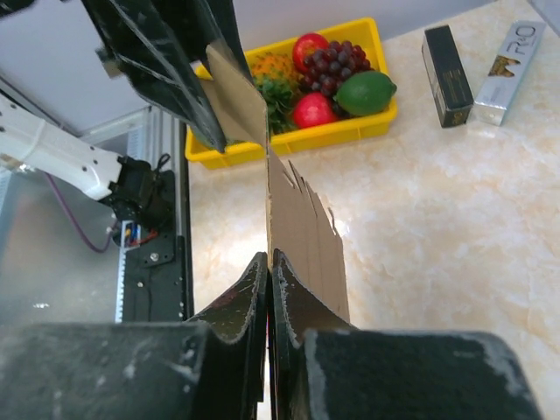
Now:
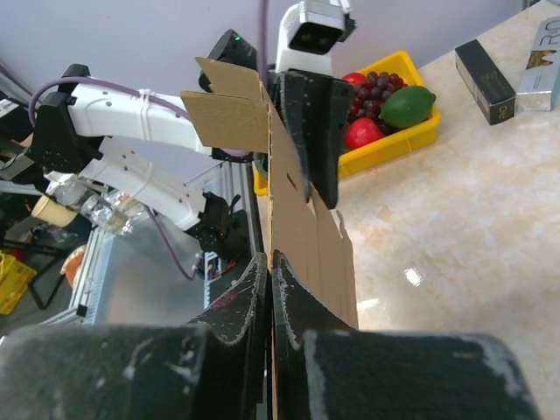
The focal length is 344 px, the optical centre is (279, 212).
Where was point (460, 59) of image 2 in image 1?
[428, 45]
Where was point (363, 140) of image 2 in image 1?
[313, 120]
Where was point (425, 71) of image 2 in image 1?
[389, 46]
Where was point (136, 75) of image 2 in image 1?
out of view
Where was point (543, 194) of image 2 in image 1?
[475, 215]
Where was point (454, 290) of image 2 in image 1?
[377, 299]
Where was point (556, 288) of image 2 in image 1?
[466, 311]
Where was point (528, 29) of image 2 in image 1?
[498, 24]
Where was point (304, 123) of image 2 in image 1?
hidden
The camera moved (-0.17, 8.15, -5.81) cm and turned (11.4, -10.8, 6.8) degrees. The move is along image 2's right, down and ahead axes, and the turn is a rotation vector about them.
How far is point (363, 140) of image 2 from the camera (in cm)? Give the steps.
Match in image 1: (313, 120)
Lens distortion: small
With the camera's turn undone = (313, 120) rotated by (-11.4, 10.8, -6.8) degrees = (371, 181)
Shift in y = 181 - 140 = 41 px
Pixels from centre = 181 - 212 = -31 px
Depth = (focal length * move down - pixels from centre * move ahead) / shift = (344 * 8.15 - (-31) * (-5.81)) / 41 = (2803.6 - 180.11) / 41 = 2623.49 / 41 = 64.0 cm
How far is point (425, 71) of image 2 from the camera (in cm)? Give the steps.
Match in image 1: (389, 46)
Lens distortion: small
With the camera's turn undone = (389, 46) rotated by (-11.4, 10.8, -6.8) degrees = (437, 100)
Shift in y = 100 - 71 = 29 px
Pixels from centre = 100 - 212 = -112 px
Depth = (focal length * move down - pixels from centre * move ahead) / shift = (344 * 8.15 - (-112) * (-5.81)) / 29 = (2803.6 - 650.72) / 29 = 2152.88 / 29 = 74.2 cm
